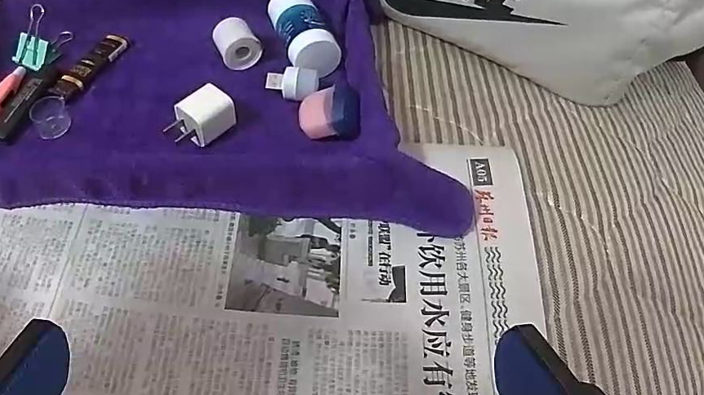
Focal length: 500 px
What sign is the white plug near column 207, row 114's horizontal offset from centre if rightward counts as positive, negative or positive?
negative

If only the left half of the picture were blacked out, would the white roll near column 238, row 44 be mostly blacked out too?
yes

Pushing the white plug near column 207, row 114 leftward: does that bring it nearer the image centre?
no

If this photo were rotated 180 degrees, would the white roll near column 238, row 44 end up left of centre?
no

